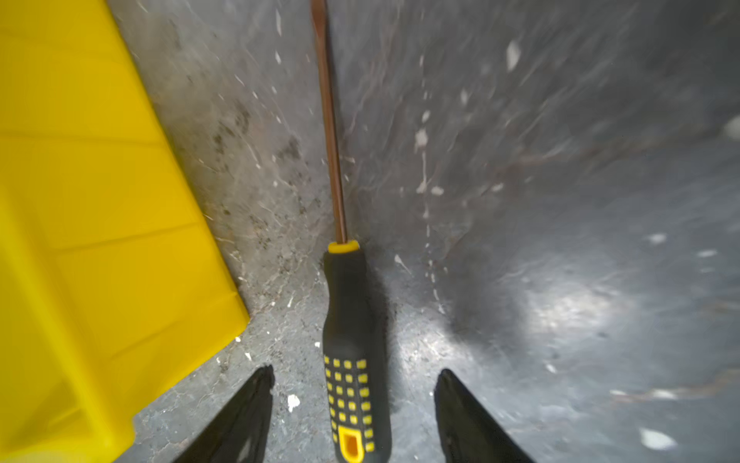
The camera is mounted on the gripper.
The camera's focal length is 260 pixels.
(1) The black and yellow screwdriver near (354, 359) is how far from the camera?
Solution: approximately 10.2 cm
